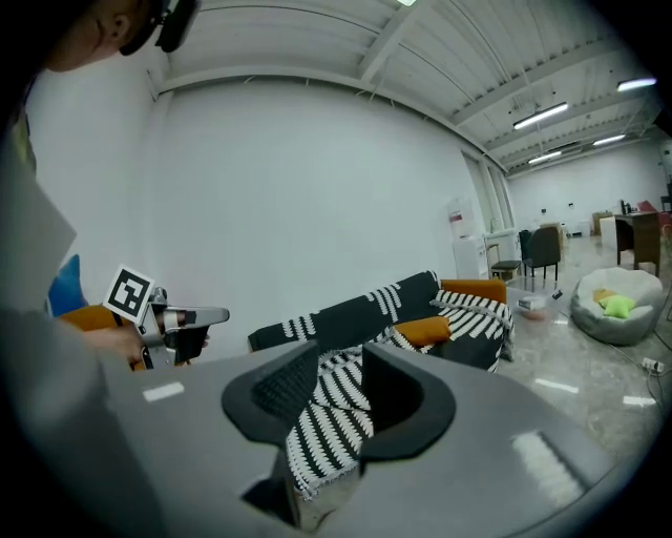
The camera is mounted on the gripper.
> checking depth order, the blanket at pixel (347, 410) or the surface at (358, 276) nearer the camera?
The blanket at pixel (347, 410).
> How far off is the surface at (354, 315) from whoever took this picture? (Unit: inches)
40 inches.
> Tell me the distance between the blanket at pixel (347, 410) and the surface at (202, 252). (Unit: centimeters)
108 centimeters.
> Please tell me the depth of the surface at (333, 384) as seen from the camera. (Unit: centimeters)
66 centimeters.
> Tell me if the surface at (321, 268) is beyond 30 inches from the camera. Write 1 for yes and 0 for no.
1
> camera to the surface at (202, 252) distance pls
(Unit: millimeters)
762 millimeters.
